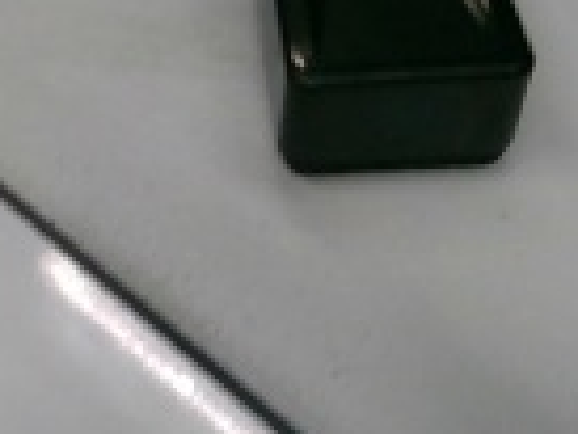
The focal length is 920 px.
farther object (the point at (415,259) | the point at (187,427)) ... point at (415,259)
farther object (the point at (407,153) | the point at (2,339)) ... point at (407,153)
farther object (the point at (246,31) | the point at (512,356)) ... point at (246,31)
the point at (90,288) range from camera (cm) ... 18
